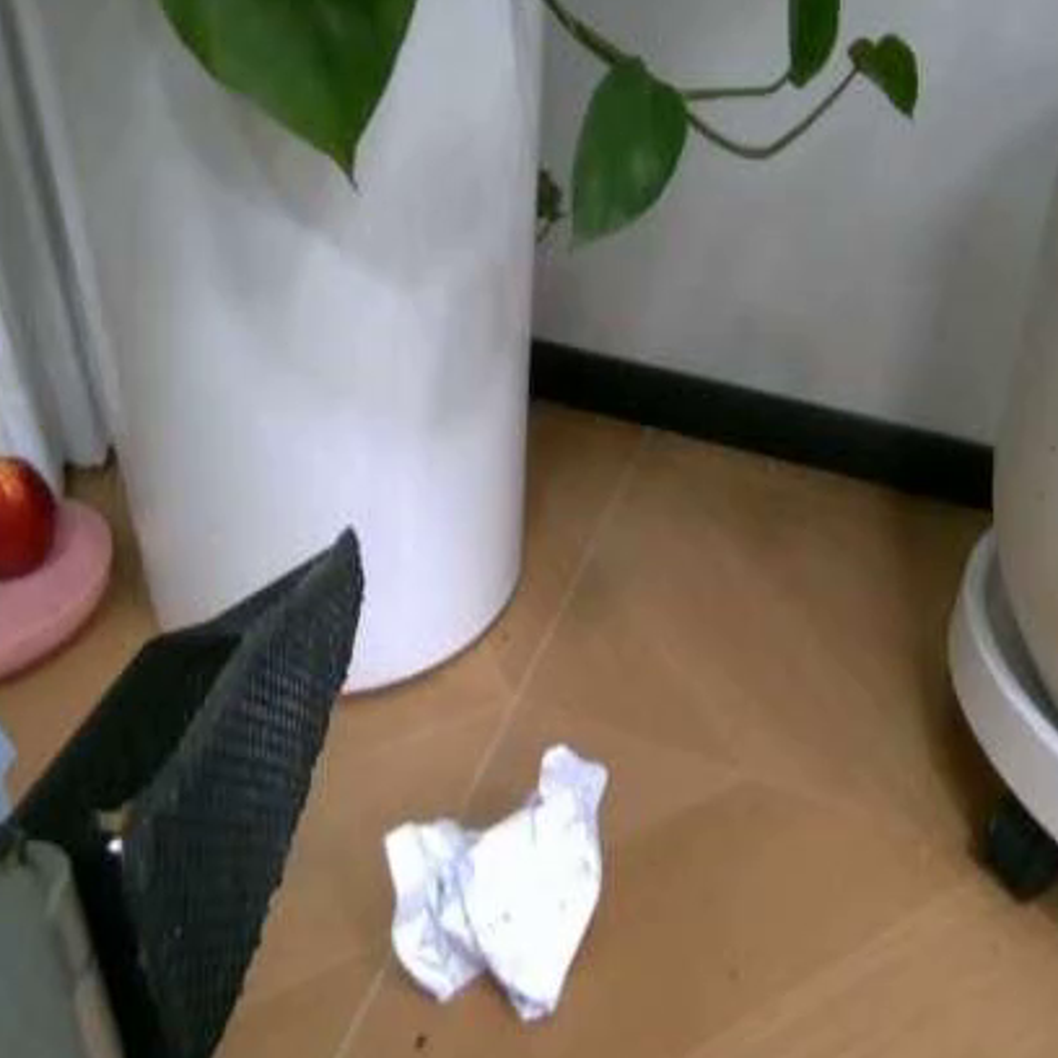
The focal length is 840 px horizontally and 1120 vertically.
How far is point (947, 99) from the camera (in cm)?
86.2
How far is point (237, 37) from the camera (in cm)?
41.2
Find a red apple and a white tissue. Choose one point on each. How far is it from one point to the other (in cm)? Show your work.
Red apple: at (9, 509), depth ≈ 73.0 cm
White tissue: at (499, 898), depth ≈ 50.2 cm
Difference in the image plane ≈ 50.5 cm
Depth difference = 73.0 - 50.2 = 22.8 cm
Straight-line distance = √(difference in the image plane² + depth difference²) = √(50.5² + 22.8²) = 55.4 cm
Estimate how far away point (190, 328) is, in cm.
55.9
